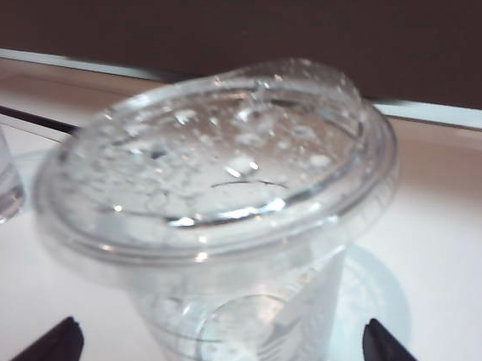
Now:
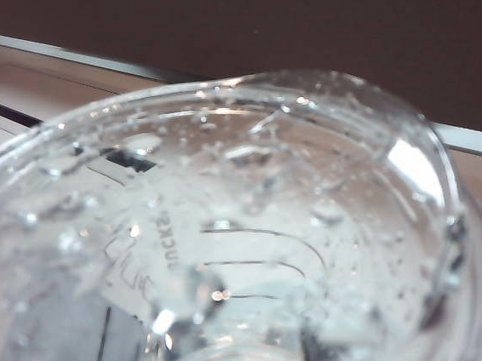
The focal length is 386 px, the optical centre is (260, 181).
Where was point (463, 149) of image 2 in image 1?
[424, 121]
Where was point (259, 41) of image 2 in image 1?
[245, 40]
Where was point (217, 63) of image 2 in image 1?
[210, 62]
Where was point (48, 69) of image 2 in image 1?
[52, 77]
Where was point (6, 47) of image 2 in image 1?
[7, 59]
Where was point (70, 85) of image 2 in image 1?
[76, 90]
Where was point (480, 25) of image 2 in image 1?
[425, 16]
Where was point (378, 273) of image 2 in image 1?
[353, 218]
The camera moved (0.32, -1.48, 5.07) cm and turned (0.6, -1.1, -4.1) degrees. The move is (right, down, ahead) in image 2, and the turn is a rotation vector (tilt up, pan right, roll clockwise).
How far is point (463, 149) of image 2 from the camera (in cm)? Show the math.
Same point in image 1: (424, 121)
Lens distortion: small
Corrected for the turn = (424, 121) rotated by (-0.6, 1.1, 4.1) degrees = (436, 137)
Disparity in x = 436 - 463 = -27 px
Pixels from centre = 436 - 260 = 176 px
Depth = (focal length · move right - pixels from centre · move ahead) / disparity = (386 · 0.32 - 176 · 5.07) / (-27) = (123.52 - 892.32) / (-27) = -768.8 / (-27) = 28.5 cm
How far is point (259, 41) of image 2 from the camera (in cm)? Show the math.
Same point in image 1: (245, 40)
Lens distortion: small
Corrected for the turn = (245, 40) rotated by (-0.6, 1.1, 4.1) degrees = (262, 44)
Disparity in x = 262 - 259 = 3 px, too small to triangulate
Estimated depth ≈ 31.6 cm
